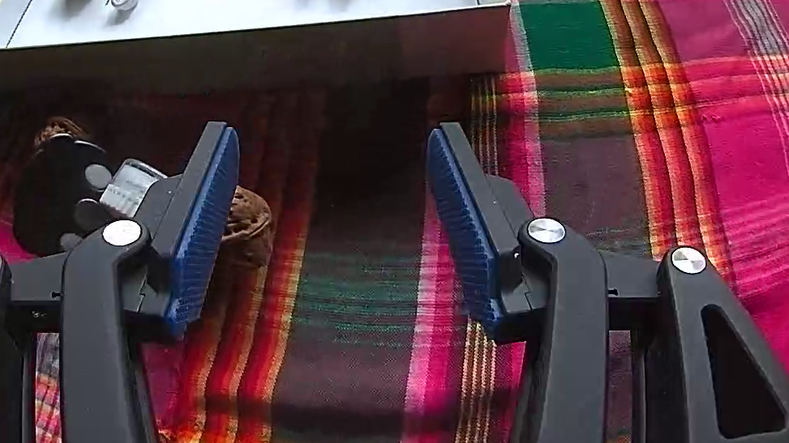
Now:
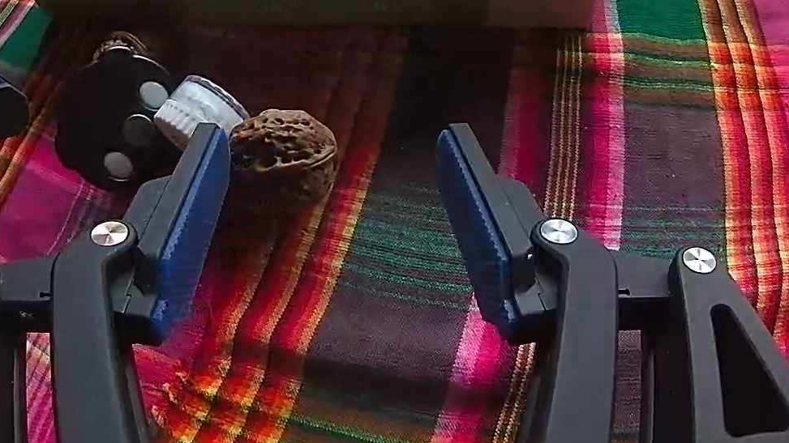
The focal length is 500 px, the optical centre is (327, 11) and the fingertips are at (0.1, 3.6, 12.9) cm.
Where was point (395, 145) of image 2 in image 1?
[325, 205]
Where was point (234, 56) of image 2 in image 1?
[164, 130]
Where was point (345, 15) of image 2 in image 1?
[265, 80]
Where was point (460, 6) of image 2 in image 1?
[375, 61]
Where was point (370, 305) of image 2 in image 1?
[323, 352]
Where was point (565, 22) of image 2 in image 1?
[477, 66]
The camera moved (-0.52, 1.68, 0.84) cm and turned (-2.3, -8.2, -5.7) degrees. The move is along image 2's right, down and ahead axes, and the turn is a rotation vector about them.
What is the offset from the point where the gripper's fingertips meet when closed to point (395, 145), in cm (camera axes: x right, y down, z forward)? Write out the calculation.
In image 1: (325, 205)
Lens distortion: too large to triangulate
Estimated depth: about 14.9 cm
Right of the camera = (x - centre x) * depth / focal length = (395 - 327) * 14.9 / 500 = 2.0 cm
Down from the camera = (y - centre y) * depth / focal length = (145 - 11) * 14.9 / 500 = 4.0 cm
Offset = (right, down, depth) - fingertips = (2.0, 4.0, 14.9) - (0.1, 3.6, 12.9) = (1.9, 0.4, 2.0) cm
Would closing now pinch that exact spot? no
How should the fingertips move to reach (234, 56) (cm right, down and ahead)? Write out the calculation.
In image 1: (164, 130)
Lens distortion: too large to triangulate
Estimated depth: about 18.6 cm
Right of the camera = (x - centre x) * depth / focal length = (234 - 327) * 18.6 / 500 = -3.5 cm
Down from the camera = (y - centre y) * depth / focal length = (56 - 11) * 18.6 / 500 = 1.7 cm
Offset = (right, down, depth) - fingertips = (-3.5, 1.7, 18.6) - (0.1, 3.6, 12.9) = (-3.6, -1.9, 5.7) cm
Would closing now pinch that exact spot? no
